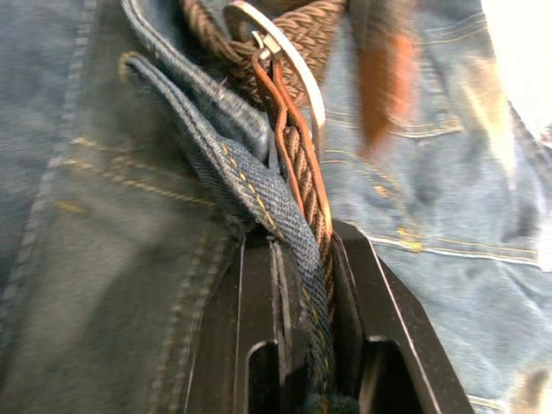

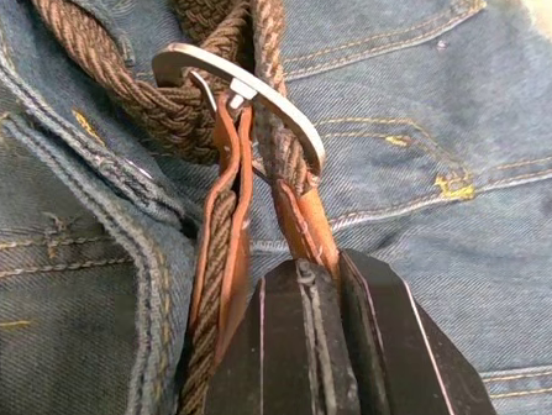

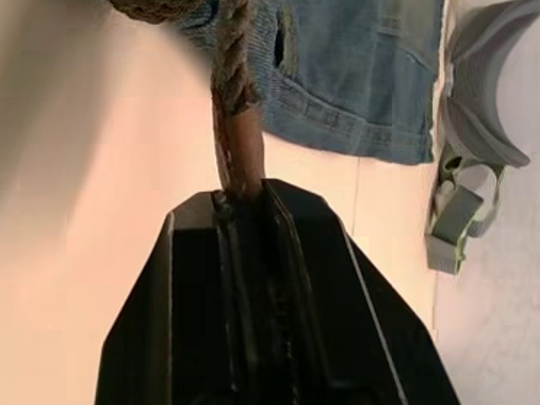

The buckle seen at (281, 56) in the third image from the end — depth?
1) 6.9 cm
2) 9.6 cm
2)
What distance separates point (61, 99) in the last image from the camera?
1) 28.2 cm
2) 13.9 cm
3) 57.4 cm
2)
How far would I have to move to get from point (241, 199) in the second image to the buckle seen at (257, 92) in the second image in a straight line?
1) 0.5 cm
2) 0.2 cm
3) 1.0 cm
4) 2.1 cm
4)
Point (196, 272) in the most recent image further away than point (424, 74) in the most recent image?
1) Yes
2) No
2)
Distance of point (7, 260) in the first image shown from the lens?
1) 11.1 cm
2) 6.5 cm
1)
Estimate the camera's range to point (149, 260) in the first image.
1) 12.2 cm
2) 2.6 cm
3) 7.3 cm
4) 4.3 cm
1)
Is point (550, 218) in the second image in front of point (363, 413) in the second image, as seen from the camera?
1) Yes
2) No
2)
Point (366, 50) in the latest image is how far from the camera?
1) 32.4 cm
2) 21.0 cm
1)
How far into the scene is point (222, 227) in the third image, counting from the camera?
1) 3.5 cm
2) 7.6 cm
2)
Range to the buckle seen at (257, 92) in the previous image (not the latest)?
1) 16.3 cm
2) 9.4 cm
2)
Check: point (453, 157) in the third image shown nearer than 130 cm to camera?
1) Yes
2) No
1)
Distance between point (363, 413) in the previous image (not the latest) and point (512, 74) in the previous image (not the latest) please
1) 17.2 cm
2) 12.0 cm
1)
